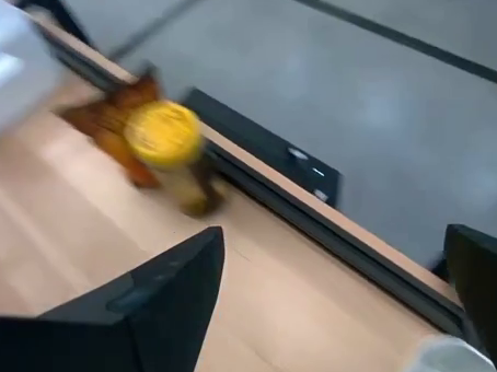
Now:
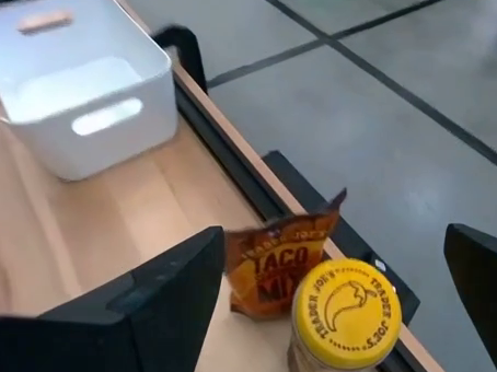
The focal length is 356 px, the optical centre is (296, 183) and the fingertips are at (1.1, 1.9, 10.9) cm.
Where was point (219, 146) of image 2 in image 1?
[103, 81]
